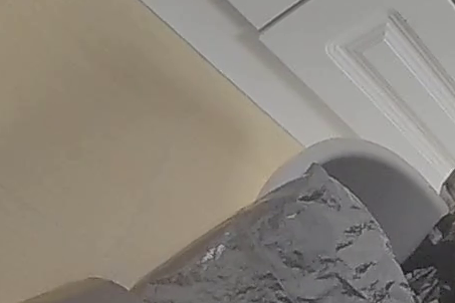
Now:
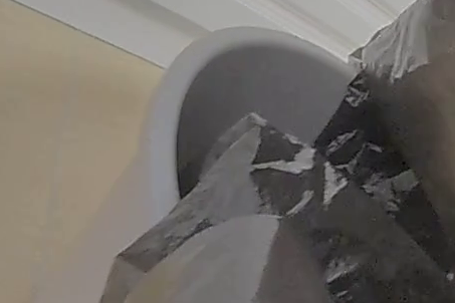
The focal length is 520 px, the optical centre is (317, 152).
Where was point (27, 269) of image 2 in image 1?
[102, 260]
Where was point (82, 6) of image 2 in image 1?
[220, 46]
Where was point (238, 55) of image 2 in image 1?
[342, 162]
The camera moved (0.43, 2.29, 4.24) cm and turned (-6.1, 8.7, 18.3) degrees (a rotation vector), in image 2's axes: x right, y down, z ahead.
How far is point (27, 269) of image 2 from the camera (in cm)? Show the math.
Same point in image 1: (102, 260)
Lens distortion: too large to triangulate
Depth ~ 33.7 cm
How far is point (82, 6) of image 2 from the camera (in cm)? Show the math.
Same point in image 1: (220, 46)
Lens distortion: too large to triangulate
Depth ~ 46.8 cm
